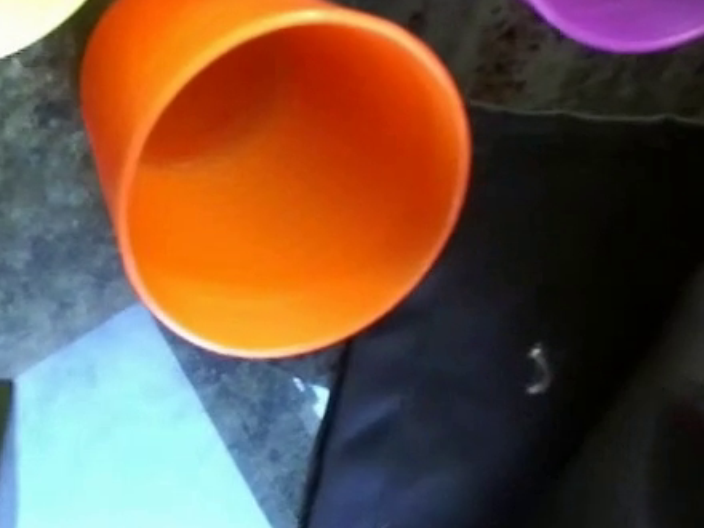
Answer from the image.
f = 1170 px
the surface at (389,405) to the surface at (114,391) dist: 9.2 cm.
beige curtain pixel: No beige curtain in this image.
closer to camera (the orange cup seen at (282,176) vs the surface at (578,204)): The orange cup seen at (282,176).
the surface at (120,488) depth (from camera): 36.7 cm.
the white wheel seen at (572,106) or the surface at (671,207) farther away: No white wheel in this image.
